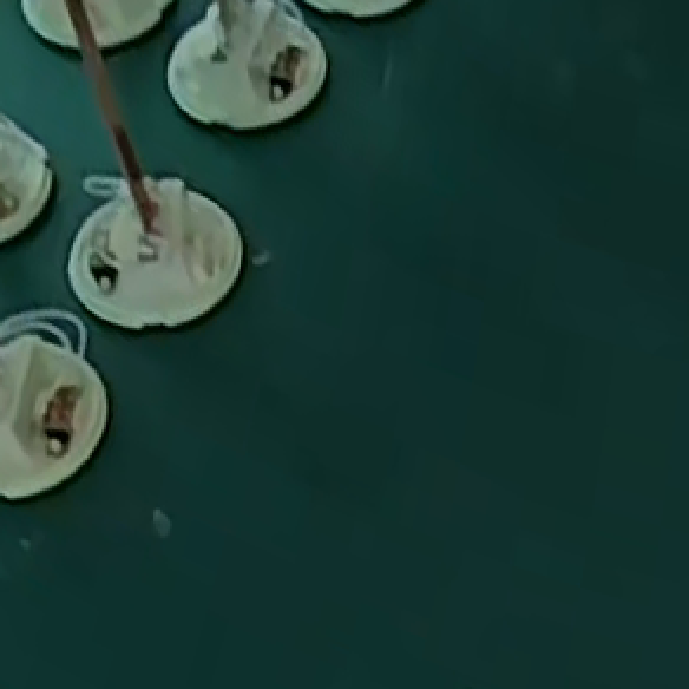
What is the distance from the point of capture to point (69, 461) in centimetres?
32.6

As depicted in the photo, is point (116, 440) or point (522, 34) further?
point (522, 34)

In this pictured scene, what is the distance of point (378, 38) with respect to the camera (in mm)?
402

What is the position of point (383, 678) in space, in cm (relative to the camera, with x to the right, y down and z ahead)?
(0.7, 6.5, 28.8)

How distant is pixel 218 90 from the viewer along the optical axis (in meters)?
0.381

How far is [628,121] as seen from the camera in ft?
1.212

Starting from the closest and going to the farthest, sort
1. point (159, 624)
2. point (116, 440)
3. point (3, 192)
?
1. point (159, 624)
2. point (116, 440)
3. point (3, 192)

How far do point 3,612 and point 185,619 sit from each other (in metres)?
0.037

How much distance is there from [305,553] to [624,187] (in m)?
0.129

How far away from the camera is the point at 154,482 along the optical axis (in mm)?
325

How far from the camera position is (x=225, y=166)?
14.84 inches

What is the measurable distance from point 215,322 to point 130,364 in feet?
0.075

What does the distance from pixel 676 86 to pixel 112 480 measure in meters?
0.199

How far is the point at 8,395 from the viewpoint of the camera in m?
0.322

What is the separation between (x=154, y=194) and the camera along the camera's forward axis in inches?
13.67

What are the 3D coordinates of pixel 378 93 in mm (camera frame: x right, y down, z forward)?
(9, -64, 396)

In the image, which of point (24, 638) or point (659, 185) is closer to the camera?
point (24, 638)

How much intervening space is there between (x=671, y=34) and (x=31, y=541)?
0.711 feet

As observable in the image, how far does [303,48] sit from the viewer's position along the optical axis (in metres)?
0.389

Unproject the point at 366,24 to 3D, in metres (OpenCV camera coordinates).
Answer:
(0.006, -0.083, 0.405)

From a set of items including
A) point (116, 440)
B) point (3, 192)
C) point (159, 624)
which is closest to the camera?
point (159, 624)

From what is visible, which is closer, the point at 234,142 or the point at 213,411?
the point at 213,411
